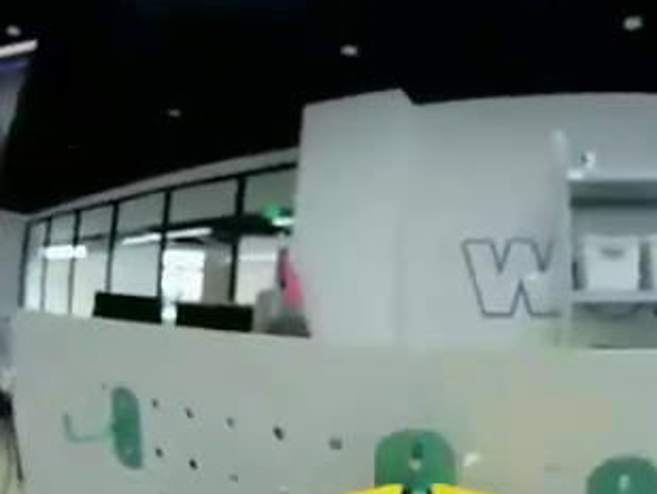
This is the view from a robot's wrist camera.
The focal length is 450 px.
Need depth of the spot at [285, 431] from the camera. ~16.8cm
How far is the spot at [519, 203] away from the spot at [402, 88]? ~109.1cm
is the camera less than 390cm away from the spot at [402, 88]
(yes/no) yes
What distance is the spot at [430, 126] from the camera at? ~282.0cm
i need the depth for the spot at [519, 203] ~247.3cm
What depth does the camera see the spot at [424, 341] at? ~259.7cm
